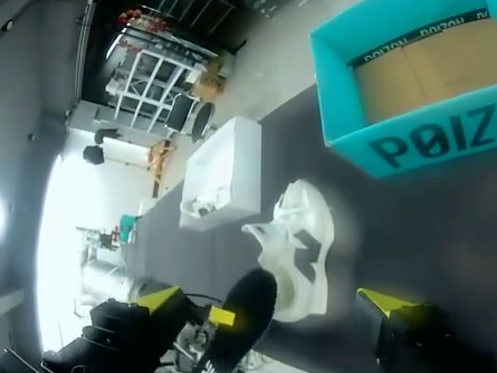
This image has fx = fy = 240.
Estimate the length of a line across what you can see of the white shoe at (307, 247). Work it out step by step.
Real span ≈ 15.2 cm
Endpoints: (260, 264), (334, 238)
Span in the image = √((334 - 260)² + (264 - 238)²) = 78 px
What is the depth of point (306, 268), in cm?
41.8
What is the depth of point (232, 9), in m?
3.665
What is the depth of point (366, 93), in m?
0.431
